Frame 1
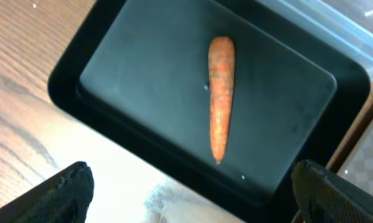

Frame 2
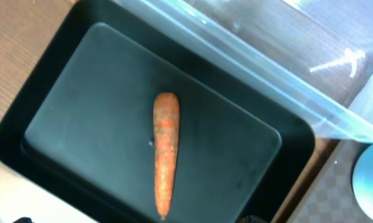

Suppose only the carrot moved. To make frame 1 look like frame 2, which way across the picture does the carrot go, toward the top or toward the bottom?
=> toward the bottom
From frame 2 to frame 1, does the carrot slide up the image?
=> yes
